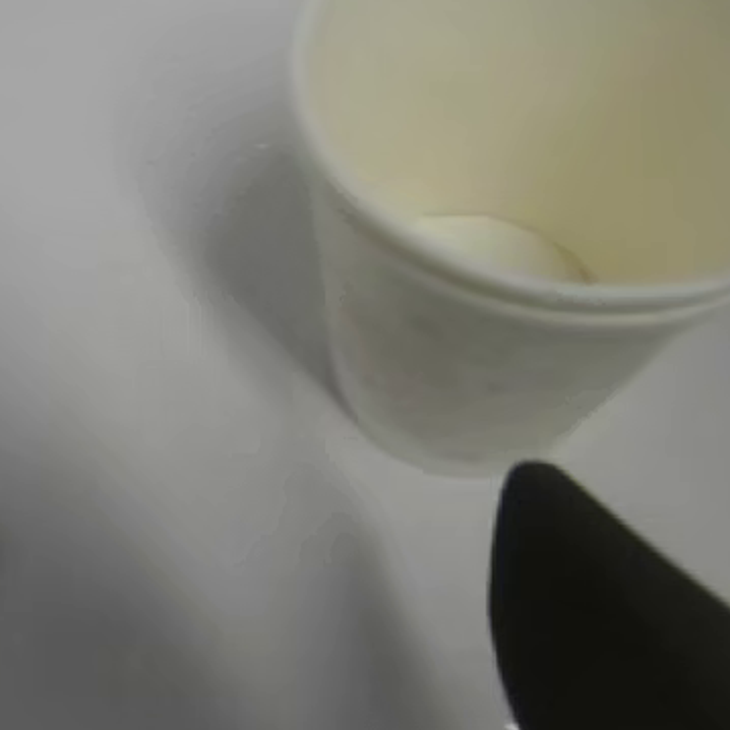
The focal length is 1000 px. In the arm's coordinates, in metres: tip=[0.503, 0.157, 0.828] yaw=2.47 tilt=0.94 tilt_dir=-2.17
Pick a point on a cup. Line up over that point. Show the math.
Cup: pixel (501, 173)
Spot straight below the gripper: (274, 622)
Offset right in the picture ≈ 0.047 m
Offset up in the picture ≈ 0.082 m
Picture right, in the arm's axes = (cos(yaw), sin(yaw)) = (cos(2.47), sin(2.47)) = (-0.783, 0.622)
Picture up, in the arm's axes = (-sin(yaw), cos(yaw)) = (-0.622, -0.783)
Move = offset right × picture right + offset up × picture up = 0.047 × (-0.783, 0.622) + 0.082 × (-0.622, -0.783) = (-0.088, -0.035) m
Target = tip + move = (0.503, 0.157) + (-0.088, -0.035) = (0.415, 0.122) m
Distance to move = √((-0.088)² + (-0.035)²) = 0.095 m
Lined up before moving (within 0.02 m)? 0.095 ≥ 0.02, so no
